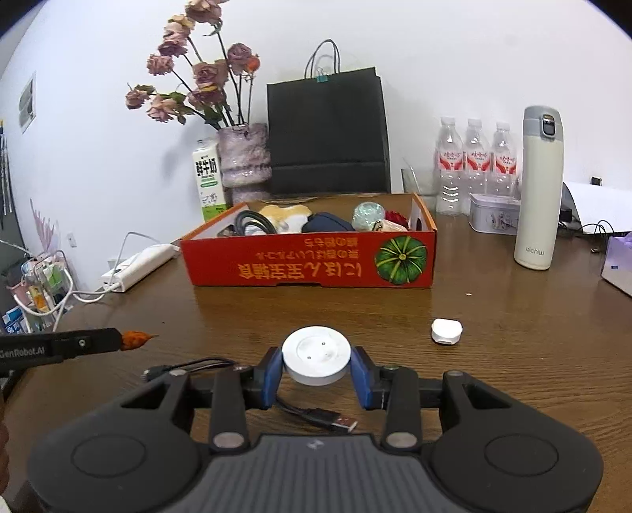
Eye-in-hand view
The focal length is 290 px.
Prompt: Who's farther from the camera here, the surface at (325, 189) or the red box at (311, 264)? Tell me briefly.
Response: The surface at (325, 189) is the more distant one.

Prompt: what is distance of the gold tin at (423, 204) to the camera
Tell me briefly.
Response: I don't see the gold tin anywhere in the frame.

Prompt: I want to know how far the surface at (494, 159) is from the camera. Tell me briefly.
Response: Roughly 532mm from the viewpoint.

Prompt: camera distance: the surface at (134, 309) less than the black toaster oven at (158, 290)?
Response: This image doesn't seem to have a black toaster oven in it.

